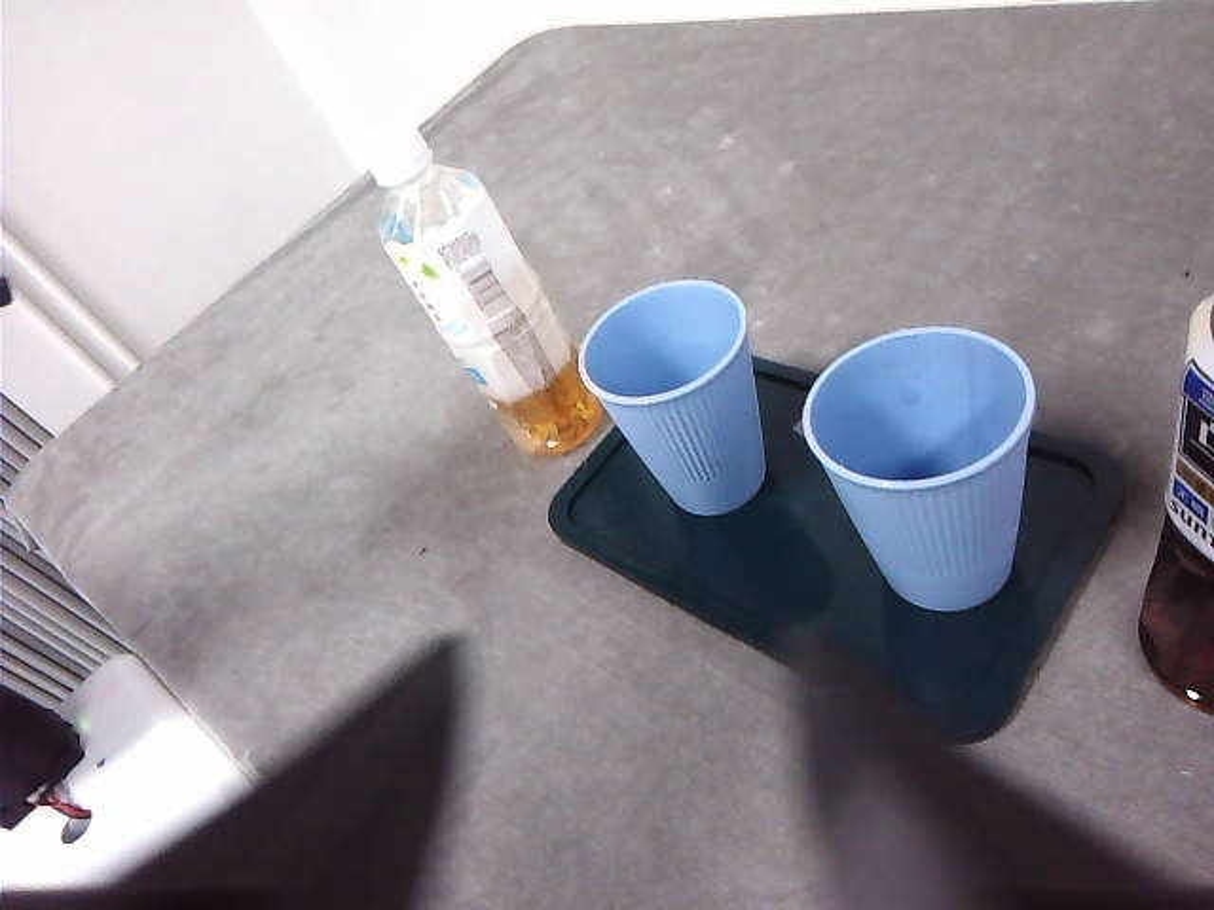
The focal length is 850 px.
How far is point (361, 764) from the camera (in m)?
0.086
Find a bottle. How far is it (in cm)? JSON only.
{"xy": [444, 236], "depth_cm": 42.6}
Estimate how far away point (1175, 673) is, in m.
0.327
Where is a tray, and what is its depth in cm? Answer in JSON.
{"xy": [772, 567], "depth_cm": 43.2}
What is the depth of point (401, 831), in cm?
9.8
